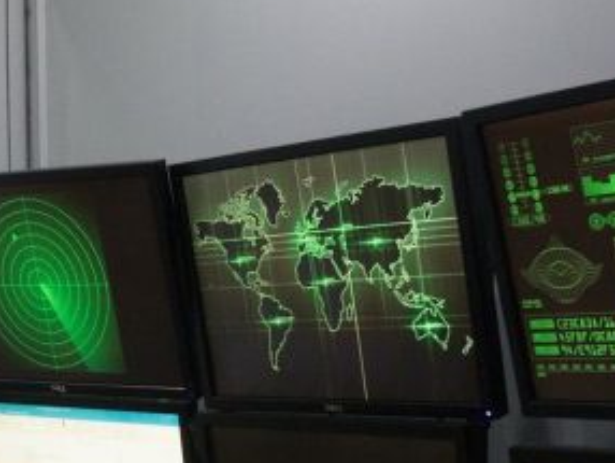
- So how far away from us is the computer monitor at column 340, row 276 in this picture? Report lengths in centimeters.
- about 256.2 centimeters
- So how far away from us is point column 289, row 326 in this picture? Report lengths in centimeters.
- about 265.3 centimeters
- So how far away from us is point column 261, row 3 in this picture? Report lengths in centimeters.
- about 296.0 centimeters
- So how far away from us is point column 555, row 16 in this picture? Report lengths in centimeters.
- about 256.1 centimeters
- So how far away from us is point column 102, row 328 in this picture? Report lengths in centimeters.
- about 288.1 centimeters
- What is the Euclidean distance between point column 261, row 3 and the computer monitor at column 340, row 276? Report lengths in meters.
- about 0.559 meters
